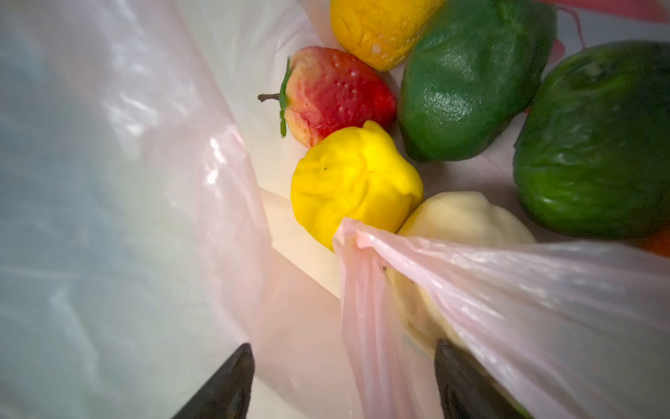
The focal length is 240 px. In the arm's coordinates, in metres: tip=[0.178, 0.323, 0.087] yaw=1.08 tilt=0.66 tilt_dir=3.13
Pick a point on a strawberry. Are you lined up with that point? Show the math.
Strawberry: at (333, 94)
Where the gripper would land if lowered vertically: (373, 308)
Gap right in the picture ≈ -0.010 m
Gap up in the picture ≈ 0.118 m
Picture right, in the arm's axes = (cos(yaw), sin(yaw)) = (cos(1.08), sin(1.08)) = (0.471, 0.882)
Picture up, in the arm's axes = (-sin(yaw), cos(yaw)) = (-0.882, 0.471)
Move = gap right × picture right + gap up × picture up = -0.010 × (0.471, 0.882) + 0.118 × (-0.882, 0.471) = (-0.109, 0.047) m
Target = tip + move = (0.178, 0.323) + (-0.109, 0.047) = (0.069, 0.370) m
Length of the move = √((-0.109)² + 0.047²) = 0.119 m
Lined up (within 0.02 m)? 0.119 ≥ 0.02, so no
